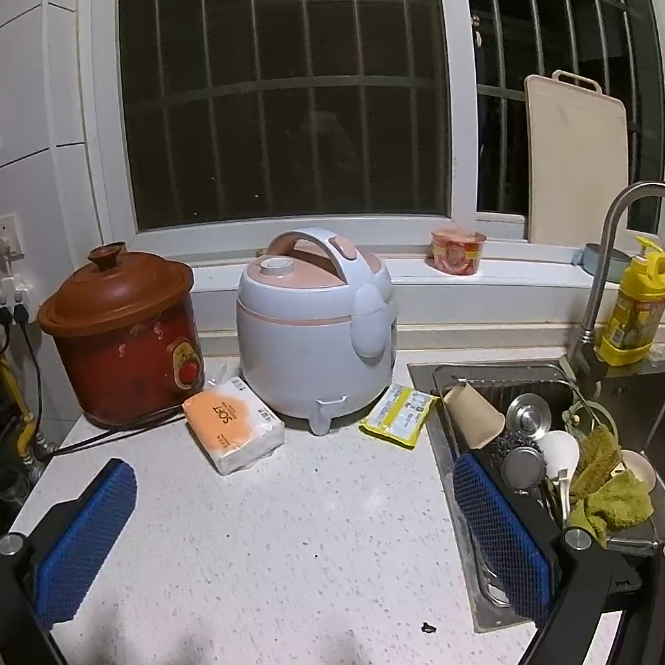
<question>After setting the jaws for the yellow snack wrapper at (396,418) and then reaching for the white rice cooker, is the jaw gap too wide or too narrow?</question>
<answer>Too narrow</answer>
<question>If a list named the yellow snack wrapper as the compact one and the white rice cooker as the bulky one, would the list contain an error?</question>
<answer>No</answer>
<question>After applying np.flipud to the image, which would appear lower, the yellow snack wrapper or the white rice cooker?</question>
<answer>The white rice cooker</answer>
